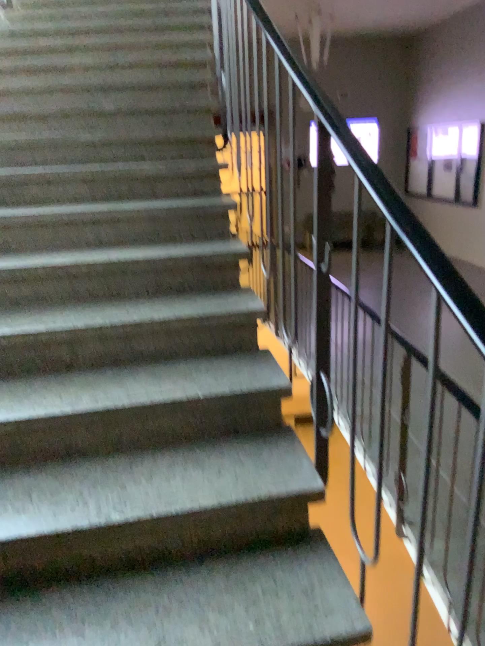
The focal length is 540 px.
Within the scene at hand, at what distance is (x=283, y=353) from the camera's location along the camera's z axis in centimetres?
174

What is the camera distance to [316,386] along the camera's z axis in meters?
1.38

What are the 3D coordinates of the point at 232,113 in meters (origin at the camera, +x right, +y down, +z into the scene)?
(-0.03, -0.78, 2.05)

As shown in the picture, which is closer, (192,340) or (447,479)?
(192,340)

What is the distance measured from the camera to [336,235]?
1.27 m

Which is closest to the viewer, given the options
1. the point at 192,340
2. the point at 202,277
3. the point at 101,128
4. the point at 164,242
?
the point at 192,340

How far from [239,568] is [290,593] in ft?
0.49

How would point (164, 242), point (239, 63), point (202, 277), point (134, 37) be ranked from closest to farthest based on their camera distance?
point (239, 63), point (202, 277), point (164, 242), point (134, 37)

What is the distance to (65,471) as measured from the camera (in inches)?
59.1

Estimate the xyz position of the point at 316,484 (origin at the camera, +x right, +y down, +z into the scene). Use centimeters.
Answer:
(20, 45, 144)

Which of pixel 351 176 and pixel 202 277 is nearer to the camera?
pixel 351 176

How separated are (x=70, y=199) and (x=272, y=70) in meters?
1.25

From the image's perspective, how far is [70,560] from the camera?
129cm

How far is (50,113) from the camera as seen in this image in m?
3.00

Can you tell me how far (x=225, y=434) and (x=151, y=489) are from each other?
31cm

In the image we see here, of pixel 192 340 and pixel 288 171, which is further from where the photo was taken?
pixel 192 340

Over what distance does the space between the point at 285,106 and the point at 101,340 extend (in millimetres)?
937

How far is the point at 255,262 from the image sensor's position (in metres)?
2.03

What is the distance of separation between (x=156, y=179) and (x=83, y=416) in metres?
1.46

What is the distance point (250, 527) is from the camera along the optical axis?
1.41 metres

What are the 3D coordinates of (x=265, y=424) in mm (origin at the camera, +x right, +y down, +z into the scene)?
(74, 338, 1671)

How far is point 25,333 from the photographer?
5.69 feet

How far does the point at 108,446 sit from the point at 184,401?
258 millimetres
